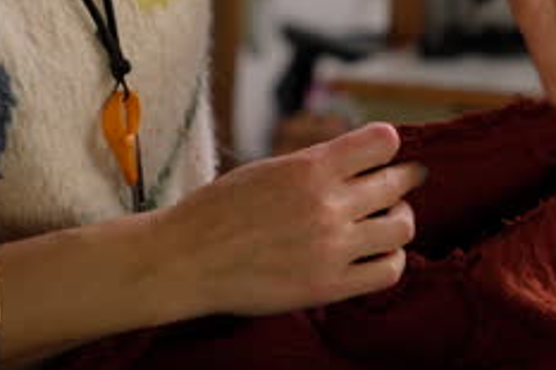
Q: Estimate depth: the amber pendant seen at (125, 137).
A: Depth: 90.5 centimetres.
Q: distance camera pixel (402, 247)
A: Approximately 82.4 centimetres.
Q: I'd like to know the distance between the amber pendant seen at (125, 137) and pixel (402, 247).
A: roughly 17.7 centimetres
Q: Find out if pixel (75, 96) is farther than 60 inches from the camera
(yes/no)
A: no
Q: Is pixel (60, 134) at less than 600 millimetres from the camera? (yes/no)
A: no
